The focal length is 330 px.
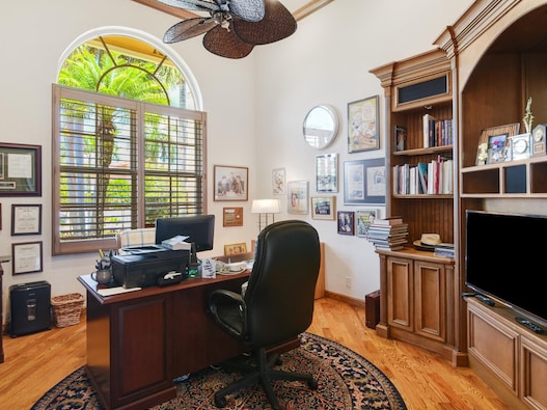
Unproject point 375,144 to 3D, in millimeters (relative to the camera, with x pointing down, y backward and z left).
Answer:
(-692, -3785, -1161)

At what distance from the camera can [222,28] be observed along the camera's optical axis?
2.30m

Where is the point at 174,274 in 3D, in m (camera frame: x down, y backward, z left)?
(0.47, -2.20, 0.67)

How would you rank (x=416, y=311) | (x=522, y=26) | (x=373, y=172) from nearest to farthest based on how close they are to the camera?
(x=522, y=26) → (x=416, y=311) → (x=373, y=172)

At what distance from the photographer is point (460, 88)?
102 inches

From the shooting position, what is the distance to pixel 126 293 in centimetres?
198

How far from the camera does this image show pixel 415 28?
346 centimetres

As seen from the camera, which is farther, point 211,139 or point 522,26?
point 211,139

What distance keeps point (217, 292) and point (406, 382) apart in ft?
5.03

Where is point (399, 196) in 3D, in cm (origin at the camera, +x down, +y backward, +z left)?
(-8, -323, -122)

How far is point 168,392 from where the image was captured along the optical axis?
7.02ft

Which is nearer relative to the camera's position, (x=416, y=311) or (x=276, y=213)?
(x=416, y=311)

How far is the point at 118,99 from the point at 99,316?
2889 mm

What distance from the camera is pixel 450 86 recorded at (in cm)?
280

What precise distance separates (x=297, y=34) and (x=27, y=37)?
3.31 m

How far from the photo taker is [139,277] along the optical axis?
2.08m

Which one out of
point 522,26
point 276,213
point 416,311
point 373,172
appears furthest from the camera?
point 276,213

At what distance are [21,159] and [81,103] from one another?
90 cm

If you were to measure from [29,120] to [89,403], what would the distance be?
2.90 metres

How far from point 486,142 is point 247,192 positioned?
3469 millimetres

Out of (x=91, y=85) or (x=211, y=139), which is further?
(x=211, y=139)

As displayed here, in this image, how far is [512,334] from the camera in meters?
2.10

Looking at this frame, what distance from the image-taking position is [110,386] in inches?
75.6
